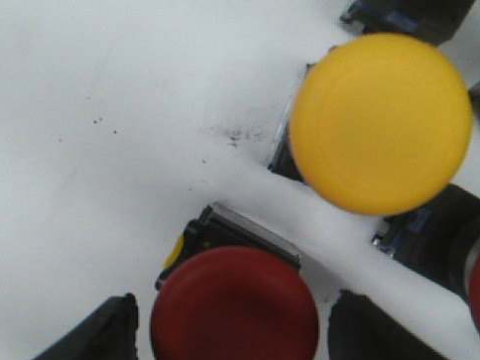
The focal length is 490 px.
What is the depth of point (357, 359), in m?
0.106
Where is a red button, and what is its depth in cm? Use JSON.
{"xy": [236, 319], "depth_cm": 10.8}
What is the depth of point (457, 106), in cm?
10.2
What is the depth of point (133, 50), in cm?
17.3
